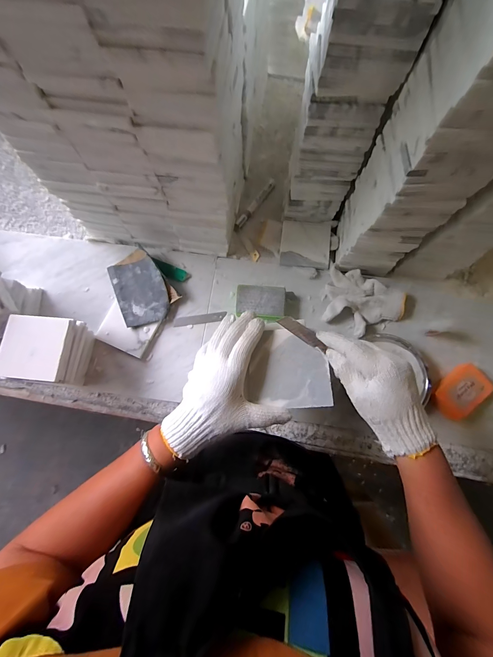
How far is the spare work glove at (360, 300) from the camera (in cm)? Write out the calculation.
Opposite edges: (326, 284), (400, 320)
True span across the line of sight ≈ 16.0 cm
Apparent span = √((400 − 326)² + (320 − 284)²) = 82 px
Focal length ≈ 280 px
Distance from the camera = focal length × true span / apparent span = 280 × 16.0 / 82 = 54.6 cm
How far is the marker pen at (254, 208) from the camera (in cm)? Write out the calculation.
Opposite edges: (274, 181), (234, 229)
True span across the line of sight ≈ 14.0 cm
Apparent span = √((274 − 234)² + (229 − 181)²) = 62 px
Distance from the camera = focal length × true span / apparent span = 280 × 14.0 / 62 = 63.2 cm
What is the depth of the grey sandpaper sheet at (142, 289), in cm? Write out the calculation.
Opposite edges: (139, 252), (162, 320)
True span across the line of sight ≈ 14.5 cm
Apparent span = √((162 − 139)² + (320 − 252)²) = 72 px
Distance from the camera = focal length × true span / apparent span = 280 × 14.5 / 72 = 56.4 cm
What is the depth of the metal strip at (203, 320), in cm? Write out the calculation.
Opposite edges: (172, 323), (225, 315)
True span across the line of sight ≈ 10.7 cm
Apparent span = √((225 − 172)² + (323 − 315)²) = 54 px
Distance from the camera = focal length × true span / apparent span = 280 × 10.7 / 54 = 55.5 cm
